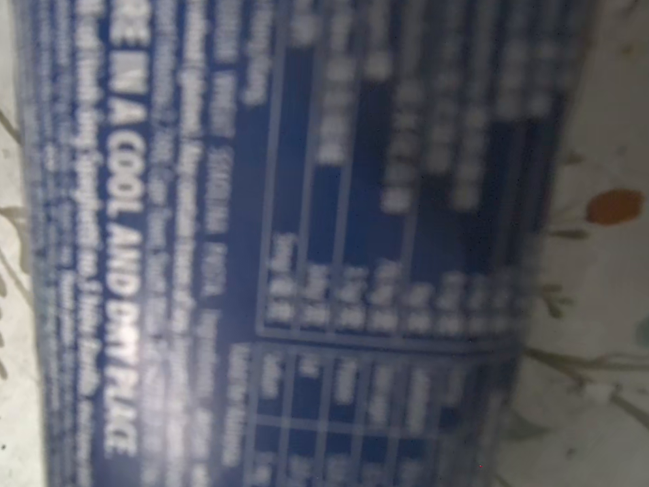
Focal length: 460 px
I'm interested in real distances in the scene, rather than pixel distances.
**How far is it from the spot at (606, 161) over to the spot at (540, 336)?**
33 mm

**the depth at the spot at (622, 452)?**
106 mm

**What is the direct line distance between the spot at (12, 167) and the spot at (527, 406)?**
118 mm

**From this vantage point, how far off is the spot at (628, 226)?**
99 mm

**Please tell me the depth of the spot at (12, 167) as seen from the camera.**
88 mm

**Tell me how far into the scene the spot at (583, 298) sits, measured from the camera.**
100 mm

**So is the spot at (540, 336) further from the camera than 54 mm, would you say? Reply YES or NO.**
YES

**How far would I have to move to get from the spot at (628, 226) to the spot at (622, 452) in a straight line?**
44 mm

